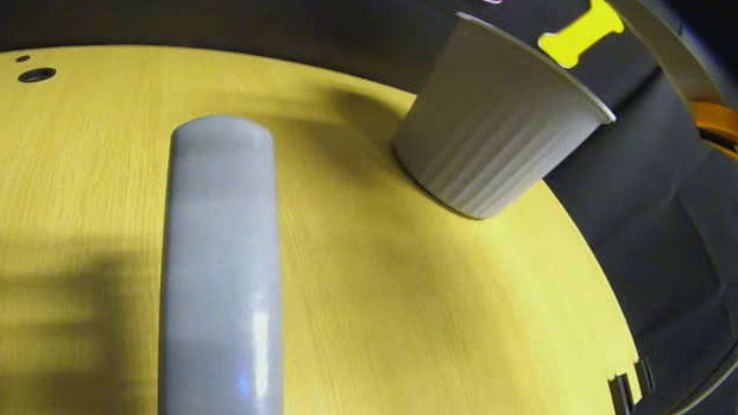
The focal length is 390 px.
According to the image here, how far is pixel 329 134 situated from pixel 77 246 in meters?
0.30

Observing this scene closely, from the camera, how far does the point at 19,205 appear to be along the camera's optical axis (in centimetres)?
18.9

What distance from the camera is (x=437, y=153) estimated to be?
409mm

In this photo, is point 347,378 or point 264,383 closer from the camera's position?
point 264,383

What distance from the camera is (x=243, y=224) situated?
10.4 centimetres

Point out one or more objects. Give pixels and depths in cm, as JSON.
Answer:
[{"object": "tabletop", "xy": [416, 340], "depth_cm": 27.1}]

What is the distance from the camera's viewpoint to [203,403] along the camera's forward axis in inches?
2.91

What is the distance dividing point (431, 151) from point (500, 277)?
0.541 feet

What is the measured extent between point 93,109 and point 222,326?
1.105 feet

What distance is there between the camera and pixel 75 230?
199 millimetres

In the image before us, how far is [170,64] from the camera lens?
410 mm

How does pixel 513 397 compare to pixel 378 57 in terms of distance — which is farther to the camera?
pixel 378 57

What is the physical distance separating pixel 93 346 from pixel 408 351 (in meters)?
0.21

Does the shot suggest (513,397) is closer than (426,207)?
Yes

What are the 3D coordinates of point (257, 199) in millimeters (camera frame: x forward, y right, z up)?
(111, -33, 3)

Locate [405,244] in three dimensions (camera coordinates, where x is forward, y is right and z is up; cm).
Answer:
(34.5, 3.4, -3.6)

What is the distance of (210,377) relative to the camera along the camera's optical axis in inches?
3.07

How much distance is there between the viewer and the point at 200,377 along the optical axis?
77mm
